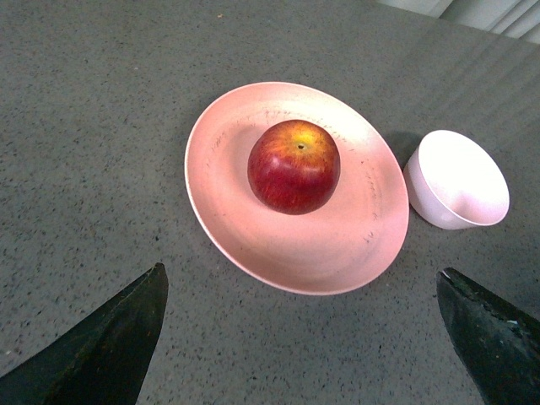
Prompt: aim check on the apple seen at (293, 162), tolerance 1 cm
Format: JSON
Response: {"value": false}

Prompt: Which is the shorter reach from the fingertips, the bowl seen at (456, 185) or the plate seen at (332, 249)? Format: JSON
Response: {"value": "plate"}

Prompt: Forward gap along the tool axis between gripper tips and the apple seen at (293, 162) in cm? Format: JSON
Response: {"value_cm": 16.8}

